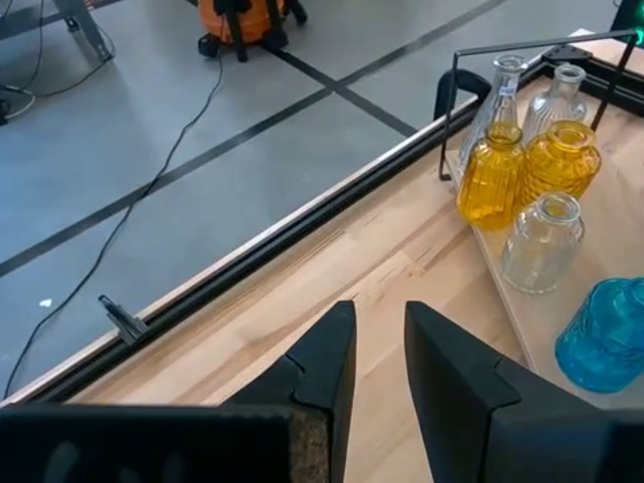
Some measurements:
The distance separating the amber vase near (564,158) from the fingertips is 38.4 centimetres.
Measured along the approach axis, the fingertips are short of the blue vase near (620,333) by 16.9 centimetres.
The sideways correction needed to align the end effector with the yellow vase near (495,163) is 13.7 centimetres right.
For the fingertips to be even with the yellow vase near (495,163), the arm must advance 33.2 centimetres.
Measured against the claw, the blue vase near (620,333) lies right.
